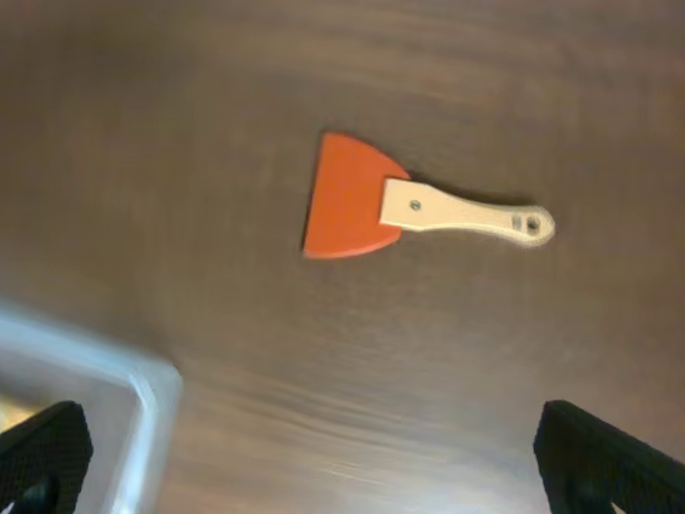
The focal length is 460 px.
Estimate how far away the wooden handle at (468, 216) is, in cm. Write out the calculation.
True size ≈ 13.1 cm
Edges: (384, 200), (552, 233)
Size in pixels = sqrt((552 - 384)^2 + (233 - 200)^2) = 171 px
Distance = focal length * true size / size in pixels = 460 * 13.1 / 171 = 35.2 cm
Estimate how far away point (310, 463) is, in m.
0.346
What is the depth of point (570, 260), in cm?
35.7
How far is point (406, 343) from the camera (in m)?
0.353
